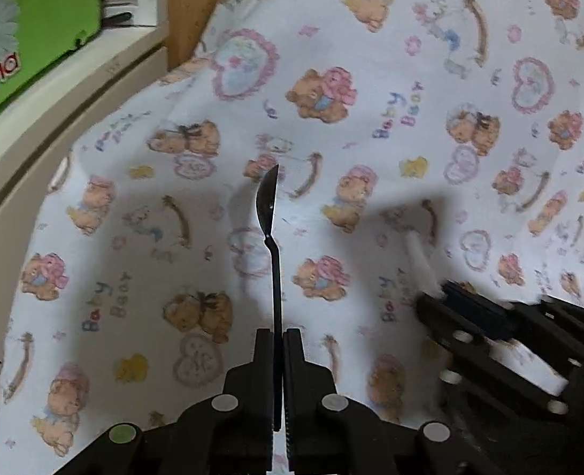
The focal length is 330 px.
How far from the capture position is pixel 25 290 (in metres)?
0.139

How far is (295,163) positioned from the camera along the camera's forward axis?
17.9 cm

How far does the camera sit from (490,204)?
0.202 m

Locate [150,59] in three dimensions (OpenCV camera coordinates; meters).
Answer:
(-0.178, -0.232, 0.350)

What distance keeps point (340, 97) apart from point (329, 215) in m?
0.083

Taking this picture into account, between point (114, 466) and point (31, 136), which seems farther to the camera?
point (31, 136)

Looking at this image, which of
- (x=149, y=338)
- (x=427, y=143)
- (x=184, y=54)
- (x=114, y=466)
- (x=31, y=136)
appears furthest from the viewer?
(x=184, y=54)

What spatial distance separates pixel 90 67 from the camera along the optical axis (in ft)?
0.837

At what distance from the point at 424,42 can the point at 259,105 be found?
88mm

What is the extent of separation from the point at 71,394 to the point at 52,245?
90 millimetres

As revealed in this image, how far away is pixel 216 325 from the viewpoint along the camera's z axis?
0.161 metres

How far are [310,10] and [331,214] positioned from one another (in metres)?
0.128

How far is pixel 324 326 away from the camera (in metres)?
0.172

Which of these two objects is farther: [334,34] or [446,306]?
[446,306]

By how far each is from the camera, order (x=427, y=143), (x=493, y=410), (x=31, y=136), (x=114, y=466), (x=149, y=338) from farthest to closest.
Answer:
1. (x=31, y=136)
2. (x=427, y=143)
3. (x=149, y=338)
4. (x=493, y=410)
5. (x=114, y=466)

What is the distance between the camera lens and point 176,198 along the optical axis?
197 millimetres

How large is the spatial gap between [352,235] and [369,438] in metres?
0.156

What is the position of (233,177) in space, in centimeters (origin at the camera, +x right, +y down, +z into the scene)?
(-3.4, -3.5, 18.8)

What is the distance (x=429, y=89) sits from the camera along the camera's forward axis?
150 millimetres

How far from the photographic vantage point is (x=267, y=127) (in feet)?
0.511

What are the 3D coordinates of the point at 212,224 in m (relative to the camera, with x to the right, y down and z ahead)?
(-0.048, -0.008, 0.196)

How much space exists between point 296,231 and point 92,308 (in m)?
0.129
